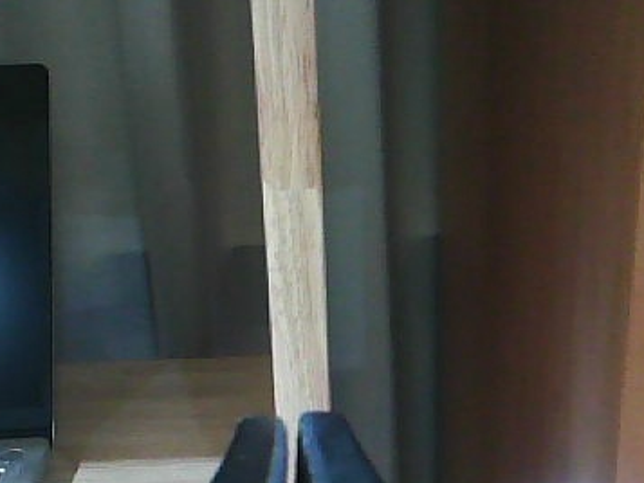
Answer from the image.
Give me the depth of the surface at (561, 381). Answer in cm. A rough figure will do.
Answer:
40 centimeters
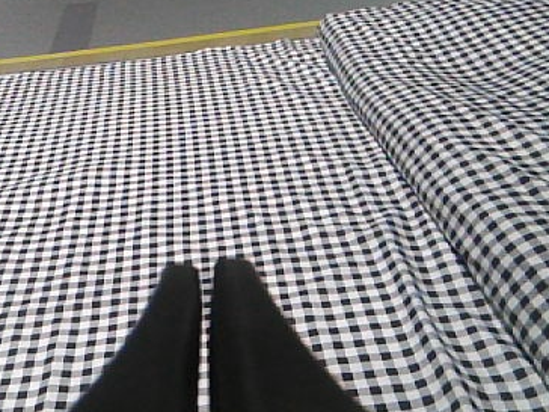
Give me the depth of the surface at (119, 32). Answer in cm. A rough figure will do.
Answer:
308 centimeters
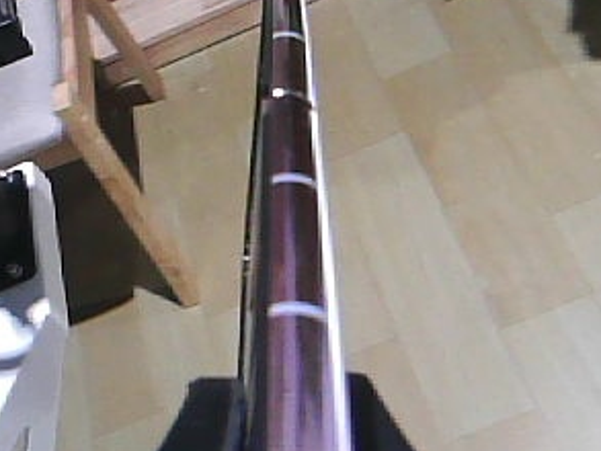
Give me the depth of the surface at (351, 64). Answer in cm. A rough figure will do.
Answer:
169 centimeters
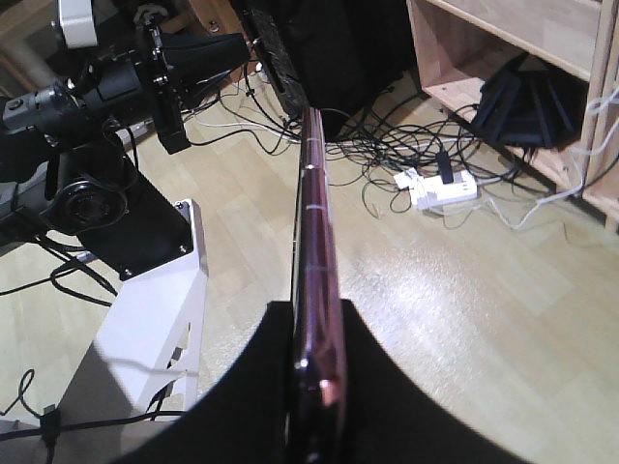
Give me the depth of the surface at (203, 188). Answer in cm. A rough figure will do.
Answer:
176 centimeters
